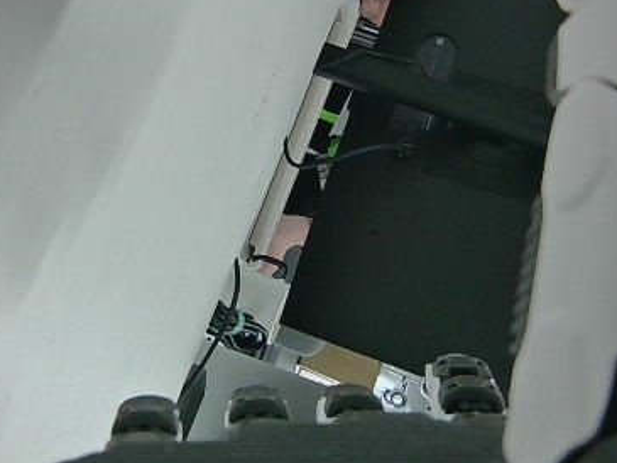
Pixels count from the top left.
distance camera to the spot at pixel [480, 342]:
81.3 cm.
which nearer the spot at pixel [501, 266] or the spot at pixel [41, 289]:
The spot at pixel [41, 289].
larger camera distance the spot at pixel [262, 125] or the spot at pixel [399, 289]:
The spot at pixel [399, 289].
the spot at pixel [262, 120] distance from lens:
54.5 cm.
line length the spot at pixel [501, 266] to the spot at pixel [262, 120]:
37.6 cm.
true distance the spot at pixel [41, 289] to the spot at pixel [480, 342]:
60.0 cm.
